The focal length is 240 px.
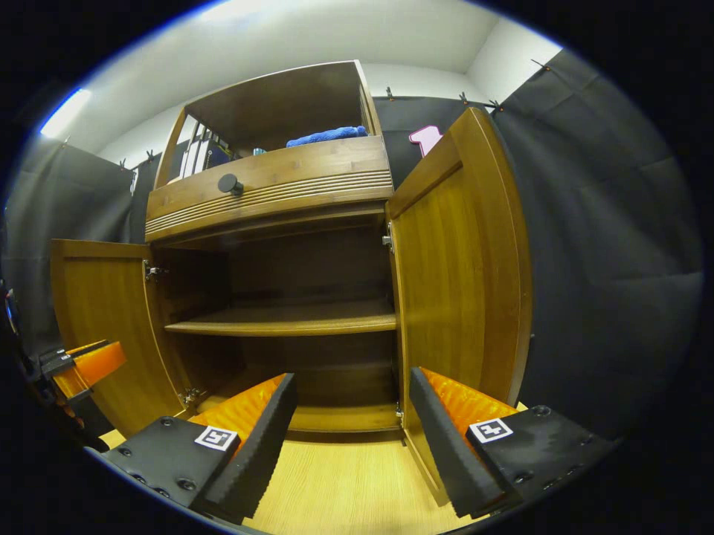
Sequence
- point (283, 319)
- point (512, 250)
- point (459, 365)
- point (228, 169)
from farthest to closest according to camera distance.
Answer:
point (283, 319) → point (228, 169) → point (459, 365) → point (512, 250)

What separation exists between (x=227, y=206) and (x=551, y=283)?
1231 mm

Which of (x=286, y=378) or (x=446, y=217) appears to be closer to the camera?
(x=286, y=378)

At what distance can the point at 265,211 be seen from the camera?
0.405 m

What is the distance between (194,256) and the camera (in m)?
0.608

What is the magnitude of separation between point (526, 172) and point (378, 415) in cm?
123.1

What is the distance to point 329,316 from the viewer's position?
522 millimetres

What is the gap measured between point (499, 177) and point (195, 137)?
3.296ft

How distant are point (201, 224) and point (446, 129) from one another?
3.477 feet

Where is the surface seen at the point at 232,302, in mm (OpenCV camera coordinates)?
(-468, 149, 803)

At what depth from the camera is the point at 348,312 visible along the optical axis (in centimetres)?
56.1

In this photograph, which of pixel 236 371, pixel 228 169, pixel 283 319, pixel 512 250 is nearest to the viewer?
pixel 512 250

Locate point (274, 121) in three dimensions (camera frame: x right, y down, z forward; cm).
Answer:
(-30.8, -64.6, 72.0)

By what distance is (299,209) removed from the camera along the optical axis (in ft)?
1.338

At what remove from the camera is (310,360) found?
2.709 feet

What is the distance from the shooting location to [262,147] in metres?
0.829

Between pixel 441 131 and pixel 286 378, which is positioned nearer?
pixel 286 378

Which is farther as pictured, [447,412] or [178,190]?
[178,190]

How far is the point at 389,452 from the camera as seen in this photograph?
0.401 metres

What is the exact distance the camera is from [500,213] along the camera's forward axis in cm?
11.0

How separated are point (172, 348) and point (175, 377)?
0.293ft

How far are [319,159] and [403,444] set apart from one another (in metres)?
0.748

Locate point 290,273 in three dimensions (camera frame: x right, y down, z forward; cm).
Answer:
(-23.3, 2.5, 81.2)
